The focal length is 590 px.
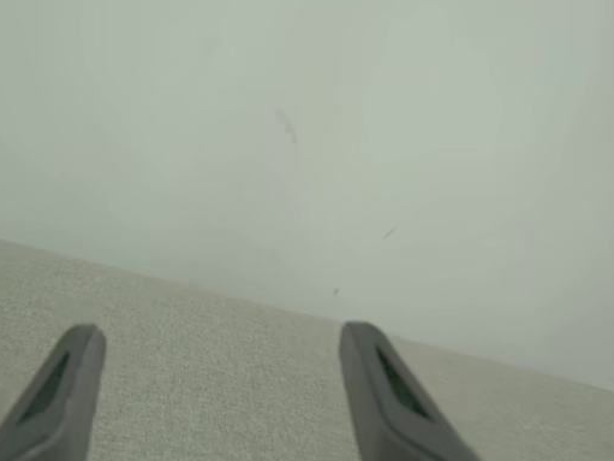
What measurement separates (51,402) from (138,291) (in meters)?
0.327

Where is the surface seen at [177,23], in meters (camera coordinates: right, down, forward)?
(-0.127, -0.203, 0.588)

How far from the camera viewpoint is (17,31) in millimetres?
558

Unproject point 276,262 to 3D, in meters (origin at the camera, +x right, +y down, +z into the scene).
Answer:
(-0.036, 0.040, 0.718)

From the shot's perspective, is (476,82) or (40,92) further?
(476,82)

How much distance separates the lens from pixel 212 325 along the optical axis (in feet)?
1.261

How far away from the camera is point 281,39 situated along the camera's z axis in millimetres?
615

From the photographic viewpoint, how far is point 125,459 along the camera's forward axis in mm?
245

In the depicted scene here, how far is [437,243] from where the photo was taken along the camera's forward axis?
75.0 cm

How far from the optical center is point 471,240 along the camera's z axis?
75.8cm

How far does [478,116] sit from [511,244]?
6.88 inches

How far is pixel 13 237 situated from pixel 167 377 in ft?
1.388

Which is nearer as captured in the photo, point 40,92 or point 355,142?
point 40,92

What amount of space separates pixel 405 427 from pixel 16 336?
27.4 cm

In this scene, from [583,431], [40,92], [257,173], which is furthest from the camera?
[257,173]

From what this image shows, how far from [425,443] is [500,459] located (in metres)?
0.319

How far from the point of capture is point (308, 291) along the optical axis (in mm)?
743

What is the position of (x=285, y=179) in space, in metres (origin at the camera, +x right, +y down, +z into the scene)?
(-0.025, -0.056, 0.676)

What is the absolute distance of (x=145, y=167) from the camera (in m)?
0.636

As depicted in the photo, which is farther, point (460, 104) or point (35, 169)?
point (460, 104)

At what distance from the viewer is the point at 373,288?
76.0 cm

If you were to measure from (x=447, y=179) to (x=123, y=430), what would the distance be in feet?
1.768

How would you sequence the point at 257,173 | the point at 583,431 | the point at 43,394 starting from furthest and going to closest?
1. the point at 257,173
2. the point at 583,431
3. the point at 43,394
